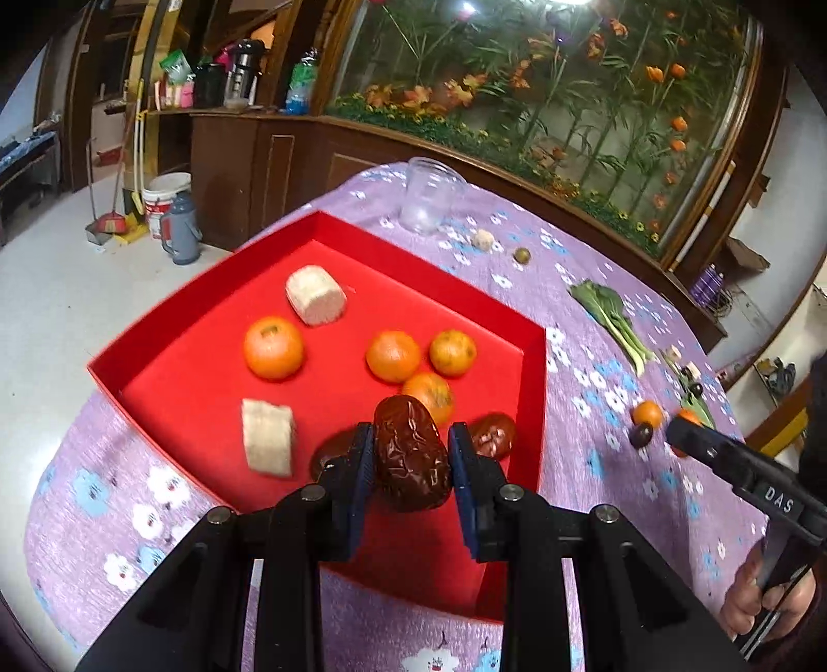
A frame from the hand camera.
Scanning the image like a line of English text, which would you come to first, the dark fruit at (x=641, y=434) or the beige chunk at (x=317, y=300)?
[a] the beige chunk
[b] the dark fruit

a

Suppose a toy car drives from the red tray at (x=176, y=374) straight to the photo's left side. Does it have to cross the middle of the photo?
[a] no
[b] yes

a

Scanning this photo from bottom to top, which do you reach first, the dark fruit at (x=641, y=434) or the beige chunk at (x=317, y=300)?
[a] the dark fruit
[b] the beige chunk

a

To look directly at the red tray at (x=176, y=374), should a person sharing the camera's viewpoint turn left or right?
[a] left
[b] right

a

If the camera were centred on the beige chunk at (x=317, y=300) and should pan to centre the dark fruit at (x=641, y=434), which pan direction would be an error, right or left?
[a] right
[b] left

b

